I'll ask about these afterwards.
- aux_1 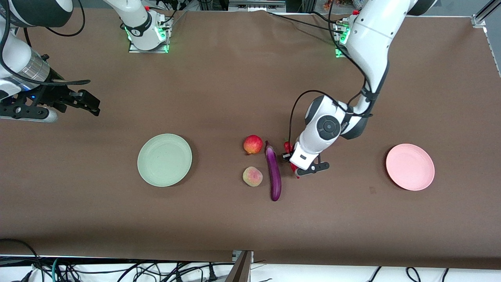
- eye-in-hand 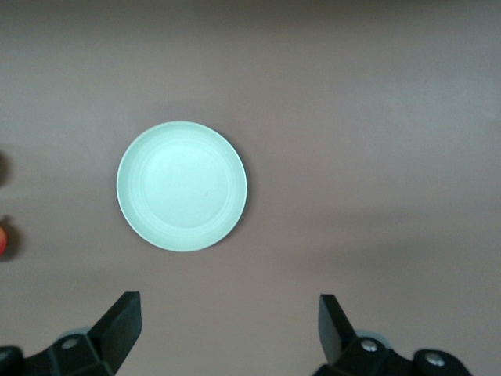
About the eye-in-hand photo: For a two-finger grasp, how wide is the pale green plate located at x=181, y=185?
228 mm

